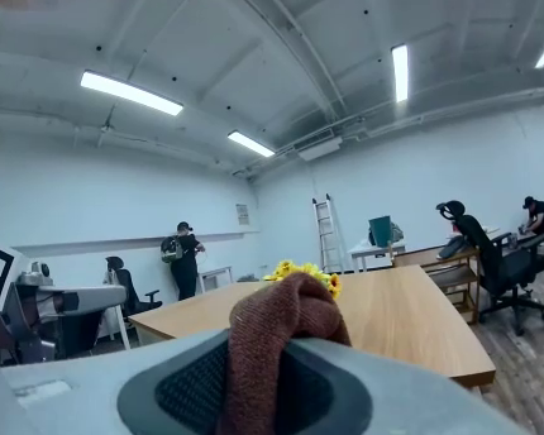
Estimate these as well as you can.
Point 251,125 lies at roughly 3.83 m from the camera.
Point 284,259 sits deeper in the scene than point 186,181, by 1.36 m.
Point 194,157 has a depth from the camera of 3.78 m.
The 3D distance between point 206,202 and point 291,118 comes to 2.62 m.
